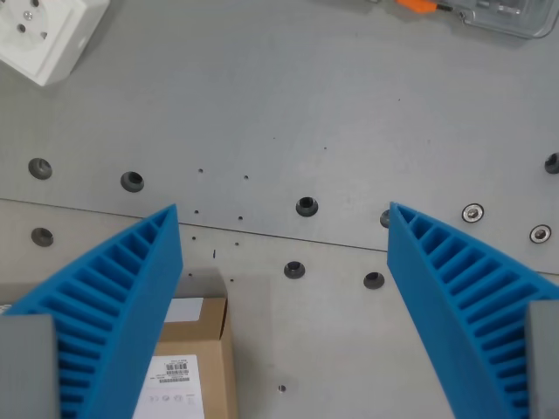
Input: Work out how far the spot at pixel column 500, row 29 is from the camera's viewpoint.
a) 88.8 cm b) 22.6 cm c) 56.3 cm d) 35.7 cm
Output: d)
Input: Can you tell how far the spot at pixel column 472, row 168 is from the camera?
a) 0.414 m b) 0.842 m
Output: a)
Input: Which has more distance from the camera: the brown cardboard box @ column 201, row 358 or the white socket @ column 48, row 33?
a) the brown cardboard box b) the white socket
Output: a)
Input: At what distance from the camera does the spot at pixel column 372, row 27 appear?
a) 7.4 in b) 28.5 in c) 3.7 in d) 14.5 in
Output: d)
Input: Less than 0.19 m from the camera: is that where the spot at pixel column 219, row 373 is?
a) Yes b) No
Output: b)
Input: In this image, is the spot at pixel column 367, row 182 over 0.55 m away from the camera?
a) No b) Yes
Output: a)
